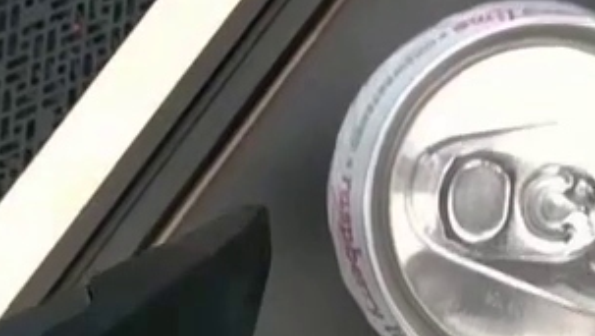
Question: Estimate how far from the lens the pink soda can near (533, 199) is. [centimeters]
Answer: roughly 9.9 centimeters

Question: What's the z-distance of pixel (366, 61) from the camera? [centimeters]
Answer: roughly 21.4 centimeters

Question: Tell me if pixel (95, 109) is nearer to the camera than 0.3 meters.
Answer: yes

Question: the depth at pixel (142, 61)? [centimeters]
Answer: roughly 21.4 centimeters

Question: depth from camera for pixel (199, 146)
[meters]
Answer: roughly 0.211 meters

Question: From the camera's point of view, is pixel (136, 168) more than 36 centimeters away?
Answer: no

